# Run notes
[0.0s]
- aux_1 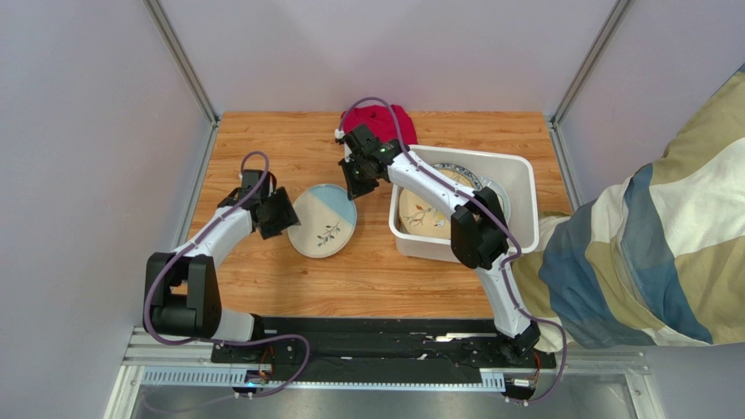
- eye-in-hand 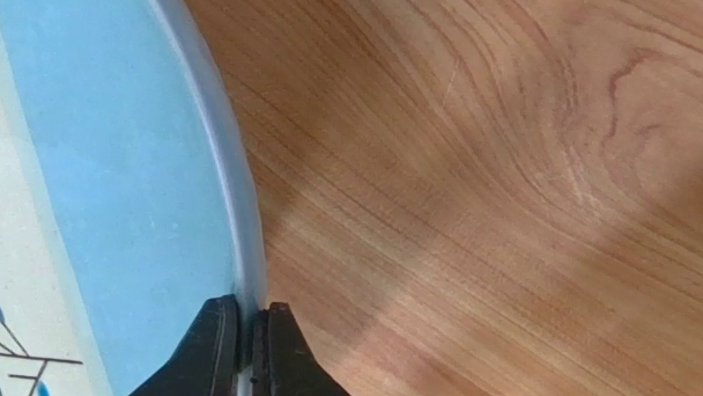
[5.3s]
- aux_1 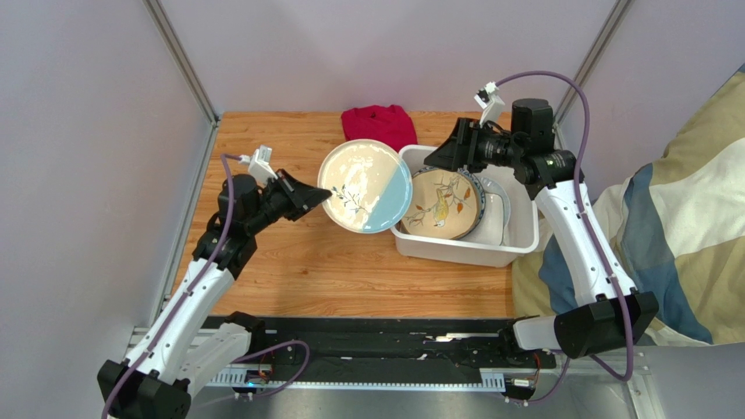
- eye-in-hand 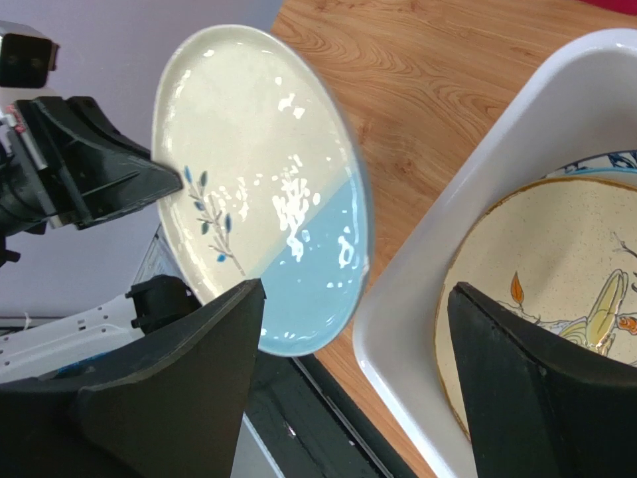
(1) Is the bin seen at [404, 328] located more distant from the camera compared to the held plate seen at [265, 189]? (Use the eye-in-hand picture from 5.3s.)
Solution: Yes
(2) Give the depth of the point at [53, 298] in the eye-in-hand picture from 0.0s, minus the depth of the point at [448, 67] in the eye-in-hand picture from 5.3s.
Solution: -31.6 centimeters
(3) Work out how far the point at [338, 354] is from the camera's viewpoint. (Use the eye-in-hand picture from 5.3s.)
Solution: 55.2 centimeters
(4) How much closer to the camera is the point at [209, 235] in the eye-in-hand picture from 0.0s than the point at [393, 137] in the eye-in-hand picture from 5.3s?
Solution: 38.8 centimeters
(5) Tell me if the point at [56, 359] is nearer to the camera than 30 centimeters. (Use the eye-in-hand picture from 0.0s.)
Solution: Yes
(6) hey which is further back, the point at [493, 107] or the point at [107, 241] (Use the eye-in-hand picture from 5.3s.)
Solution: The point at [107, 241]
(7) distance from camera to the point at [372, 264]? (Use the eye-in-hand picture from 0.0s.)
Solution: 22.9 centimeters
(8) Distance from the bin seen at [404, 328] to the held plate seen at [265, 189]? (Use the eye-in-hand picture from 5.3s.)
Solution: 16.1 centimeters
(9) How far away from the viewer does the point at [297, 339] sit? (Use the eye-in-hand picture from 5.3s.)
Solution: 26.7 centimeters
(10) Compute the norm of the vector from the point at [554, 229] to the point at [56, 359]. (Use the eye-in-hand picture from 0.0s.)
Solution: 14.2 centimeters
